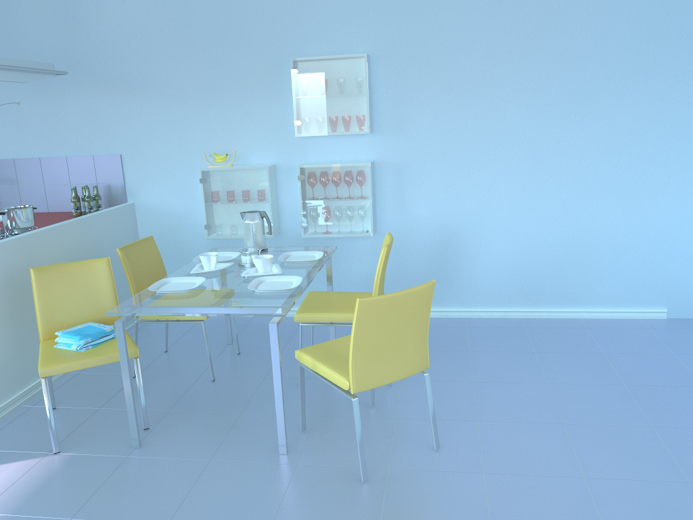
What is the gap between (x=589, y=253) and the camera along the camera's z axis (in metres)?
3.67

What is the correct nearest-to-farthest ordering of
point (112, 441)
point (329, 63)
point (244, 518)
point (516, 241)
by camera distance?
point (244, 518) → point (112, 441) → point (329, 63) → point (516, 241)

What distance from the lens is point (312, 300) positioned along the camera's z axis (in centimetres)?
312

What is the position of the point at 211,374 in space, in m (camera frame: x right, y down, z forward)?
(-0.69, 0.59, 3.09)

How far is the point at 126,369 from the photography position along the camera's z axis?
7.91 ft

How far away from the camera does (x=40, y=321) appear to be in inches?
107

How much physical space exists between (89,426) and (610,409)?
2.31 meters

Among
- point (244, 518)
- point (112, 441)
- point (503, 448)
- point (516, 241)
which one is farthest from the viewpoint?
point (516, 241)

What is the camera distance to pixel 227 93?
377 centimetres

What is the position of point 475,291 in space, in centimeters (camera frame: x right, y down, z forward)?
(82, 20, 383)

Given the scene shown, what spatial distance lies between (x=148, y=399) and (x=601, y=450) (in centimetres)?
205

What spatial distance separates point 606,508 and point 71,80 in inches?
151

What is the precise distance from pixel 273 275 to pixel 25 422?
1323 millimetres

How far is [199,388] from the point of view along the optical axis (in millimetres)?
3029

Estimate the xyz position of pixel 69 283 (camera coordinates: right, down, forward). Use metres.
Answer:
(-1.28, 0.11, 2.78)

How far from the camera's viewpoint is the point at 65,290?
109 inches

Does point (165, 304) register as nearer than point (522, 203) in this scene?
Yes

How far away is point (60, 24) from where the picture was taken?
3822 millimetres

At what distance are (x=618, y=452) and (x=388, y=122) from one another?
2.23 m

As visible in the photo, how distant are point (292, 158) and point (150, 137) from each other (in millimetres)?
950

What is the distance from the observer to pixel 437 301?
389cm

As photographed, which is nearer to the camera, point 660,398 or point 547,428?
point 547,428

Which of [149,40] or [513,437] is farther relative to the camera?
[149,40]
